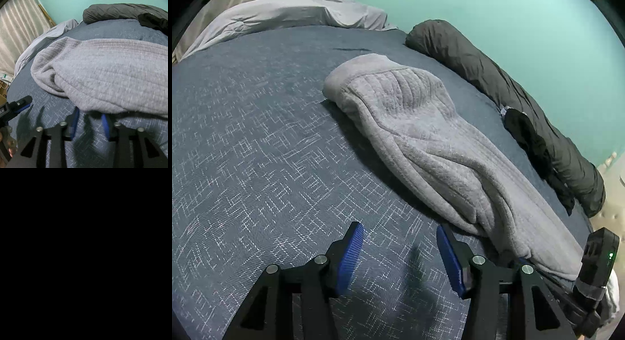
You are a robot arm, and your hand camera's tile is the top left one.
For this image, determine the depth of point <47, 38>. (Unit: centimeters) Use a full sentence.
The camera is separated from point <47, 38> by 72.2 cm.
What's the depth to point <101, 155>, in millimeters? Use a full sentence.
The depth of point <101, 155> is 78 mm.
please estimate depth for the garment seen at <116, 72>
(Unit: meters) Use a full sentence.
From the lens, the garment seen at <116, 72> is about 0.112 m away.
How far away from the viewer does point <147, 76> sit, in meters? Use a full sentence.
Looking through the camera, point <147, 76> is about 0.086 m away.
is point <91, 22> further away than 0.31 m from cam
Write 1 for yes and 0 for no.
1
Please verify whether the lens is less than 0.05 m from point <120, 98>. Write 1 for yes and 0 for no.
0
